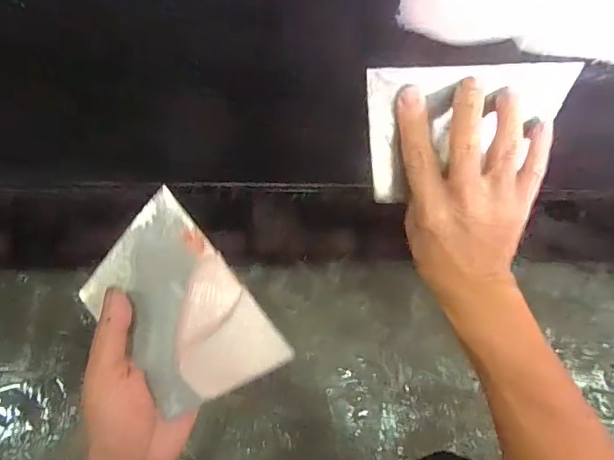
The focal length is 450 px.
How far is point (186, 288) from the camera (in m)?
0.306
